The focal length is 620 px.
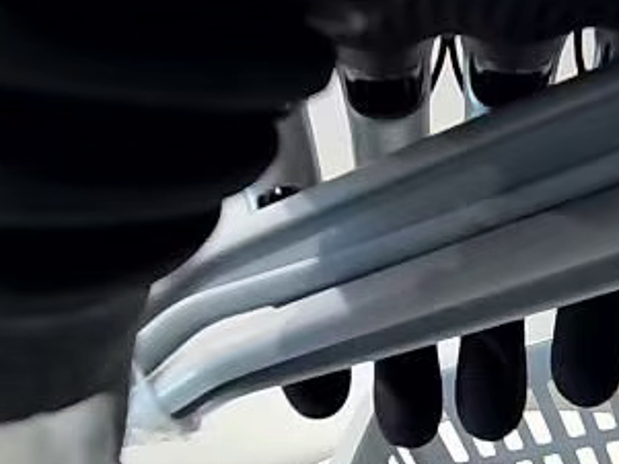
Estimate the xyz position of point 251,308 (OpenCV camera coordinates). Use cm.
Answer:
(-0.8, 1.1, 9.1)

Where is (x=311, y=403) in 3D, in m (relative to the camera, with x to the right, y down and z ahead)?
(0.000, 0.041, 0.147)

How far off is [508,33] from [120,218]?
0.160ft

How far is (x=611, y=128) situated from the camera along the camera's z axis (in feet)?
0.220

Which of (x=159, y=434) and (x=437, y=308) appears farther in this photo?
(x=159, y=434)

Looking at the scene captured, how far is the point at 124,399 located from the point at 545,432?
272mm

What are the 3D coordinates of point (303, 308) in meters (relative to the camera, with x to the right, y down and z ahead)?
(-0.001, 0.011, 0.087)

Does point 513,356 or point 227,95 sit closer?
point 227,95

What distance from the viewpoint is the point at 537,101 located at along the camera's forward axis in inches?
2.77

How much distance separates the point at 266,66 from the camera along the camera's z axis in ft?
0.205

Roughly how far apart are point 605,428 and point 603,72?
0.838ft

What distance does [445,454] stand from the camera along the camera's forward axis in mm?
286

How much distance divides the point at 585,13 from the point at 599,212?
2.3 centimetres

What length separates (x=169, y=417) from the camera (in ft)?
0.335

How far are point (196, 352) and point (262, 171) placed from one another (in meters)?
0.037

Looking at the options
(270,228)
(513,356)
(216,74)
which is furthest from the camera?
(513,356)

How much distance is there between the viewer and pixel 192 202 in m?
0.067

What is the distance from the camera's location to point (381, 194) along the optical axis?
0.079 m

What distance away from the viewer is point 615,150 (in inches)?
2.66

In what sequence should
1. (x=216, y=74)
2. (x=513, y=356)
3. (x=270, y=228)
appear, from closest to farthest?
(x=216, y=74)
(x=270, y=228)
(x=513, y=356)

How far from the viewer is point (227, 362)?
3.63 inches

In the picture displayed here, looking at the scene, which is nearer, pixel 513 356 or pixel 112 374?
pixel 112 374

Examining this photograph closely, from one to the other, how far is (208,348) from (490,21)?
0.058 meters
